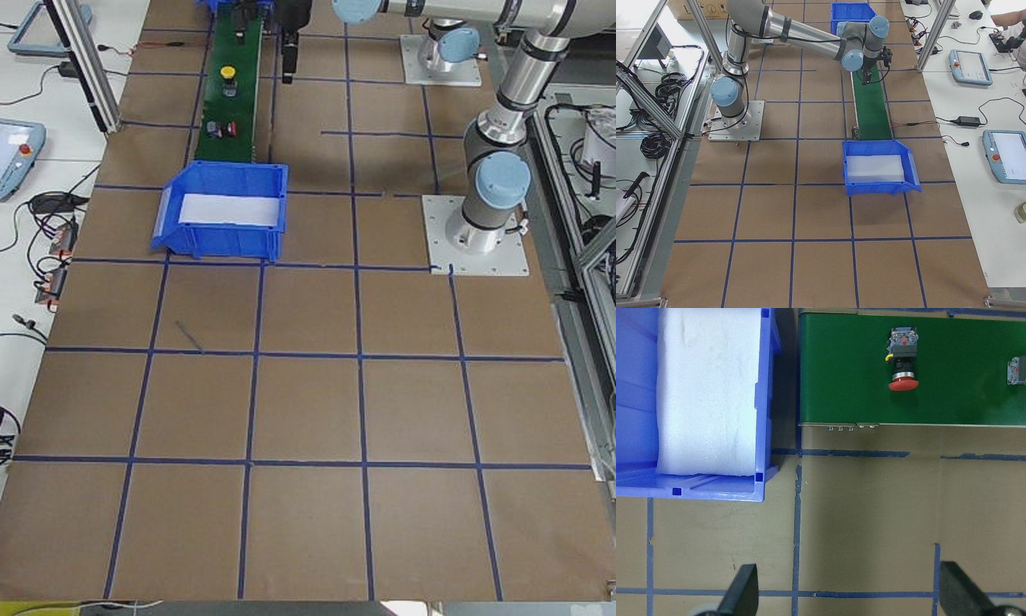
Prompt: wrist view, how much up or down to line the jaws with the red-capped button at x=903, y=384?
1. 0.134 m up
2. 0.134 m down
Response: 1

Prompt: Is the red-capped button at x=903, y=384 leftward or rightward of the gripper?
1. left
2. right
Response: 2

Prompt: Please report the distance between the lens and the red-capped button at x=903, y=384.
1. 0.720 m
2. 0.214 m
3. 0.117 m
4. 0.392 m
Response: 4

